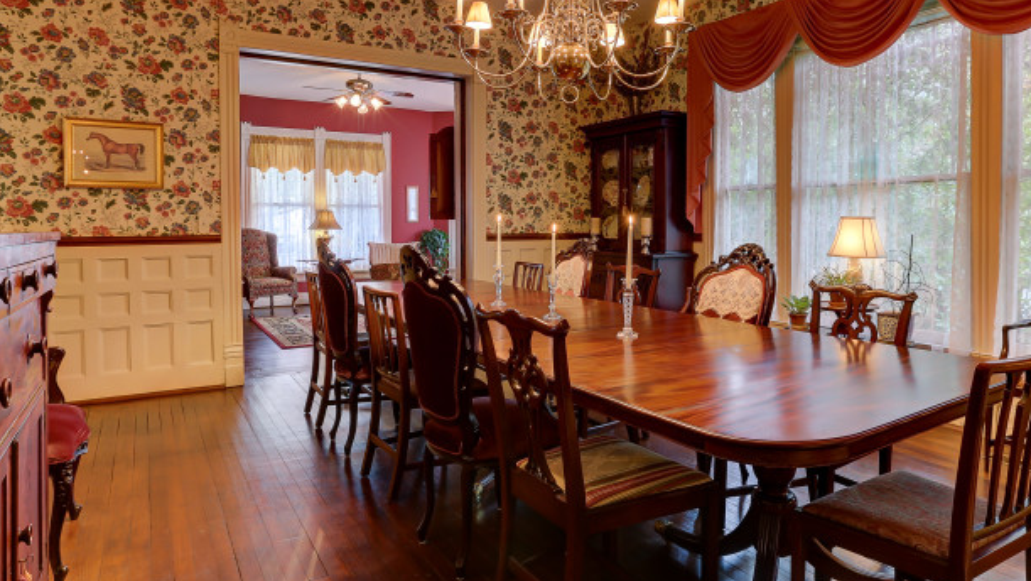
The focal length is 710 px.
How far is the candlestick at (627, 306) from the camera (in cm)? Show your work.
Opposite edges: (627, 277), (626, 341)
Real size ≈ 22.7 cm
Size in pixels = √((627 − 626)² + (341 − 277)²) = 64 px
Depth = focal length × real size / size in pixels = 710 × 22.7 / 64 = 251.8 cm
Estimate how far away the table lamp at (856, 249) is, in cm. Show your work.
Opposite edges: (860, 216), (861, 281)
Real size ≈ 34.9 cm
Size in pixels = √((861 − 860)² + (281 − 216)²) = 65 px
Depth = focal length × real size / size in pixels = 710 × 34.9 / 65 = 381.2 cm
